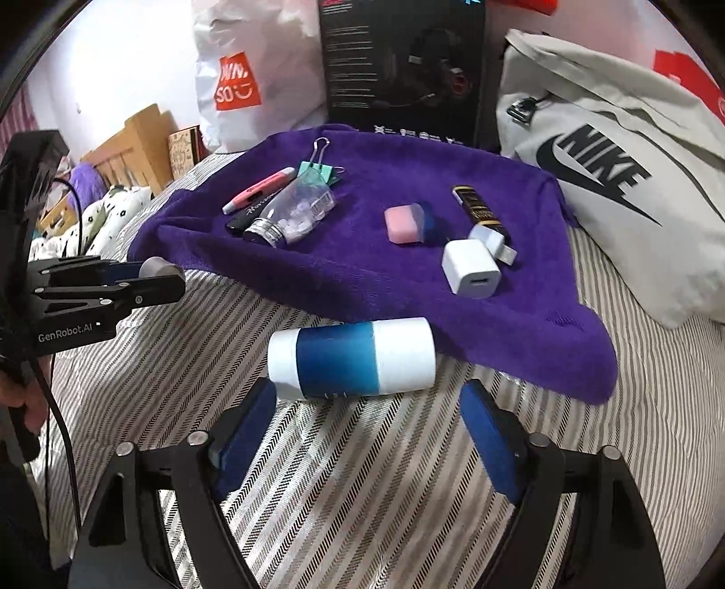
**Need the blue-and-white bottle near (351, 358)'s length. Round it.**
0.07 metres

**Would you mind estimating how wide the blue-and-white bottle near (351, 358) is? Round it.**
0.03 metres

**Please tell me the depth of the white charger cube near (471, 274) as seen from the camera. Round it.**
0.15 metres

